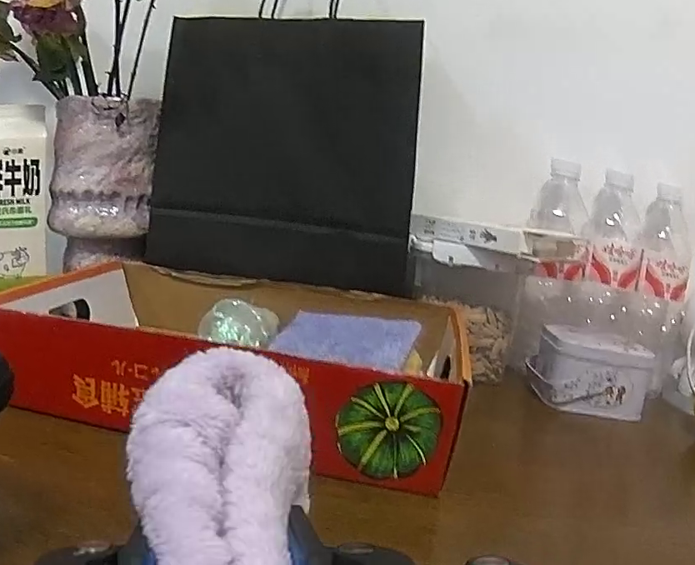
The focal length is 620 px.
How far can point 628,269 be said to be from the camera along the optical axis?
1.947 feet

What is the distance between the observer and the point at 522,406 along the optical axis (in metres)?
0.53

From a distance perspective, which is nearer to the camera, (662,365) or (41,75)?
(41,75)

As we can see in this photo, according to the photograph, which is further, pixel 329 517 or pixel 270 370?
pixel 329 517

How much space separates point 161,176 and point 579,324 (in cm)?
44.4

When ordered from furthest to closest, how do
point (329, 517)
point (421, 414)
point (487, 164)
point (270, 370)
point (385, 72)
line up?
point (487, 164) > point (385, 72) > point (421, 414) > point (329, 517) > point (270, 370)

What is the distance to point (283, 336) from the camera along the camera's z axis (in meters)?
0.44

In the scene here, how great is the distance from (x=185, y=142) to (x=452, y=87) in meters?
0.29

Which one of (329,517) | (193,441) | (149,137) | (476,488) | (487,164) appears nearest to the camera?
(193,441)

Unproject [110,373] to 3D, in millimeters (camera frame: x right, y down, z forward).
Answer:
(-144, 54, 355)

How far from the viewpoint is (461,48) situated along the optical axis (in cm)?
63.7

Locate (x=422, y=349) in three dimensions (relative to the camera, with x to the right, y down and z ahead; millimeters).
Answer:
(68, 59, 553)

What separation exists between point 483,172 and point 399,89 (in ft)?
0.53

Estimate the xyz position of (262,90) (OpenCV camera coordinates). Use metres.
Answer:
(-0.073, -0.182, 0.563)

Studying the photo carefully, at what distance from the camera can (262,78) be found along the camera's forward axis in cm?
56.2

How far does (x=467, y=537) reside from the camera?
0.30 m

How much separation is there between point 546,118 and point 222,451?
60.3cm

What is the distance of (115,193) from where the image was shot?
58.5 cm

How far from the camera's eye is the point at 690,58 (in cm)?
59.7

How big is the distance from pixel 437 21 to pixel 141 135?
33.9 cm

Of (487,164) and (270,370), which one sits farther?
(487,164)

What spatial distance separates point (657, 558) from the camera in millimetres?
297

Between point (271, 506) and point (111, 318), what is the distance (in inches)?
18.73
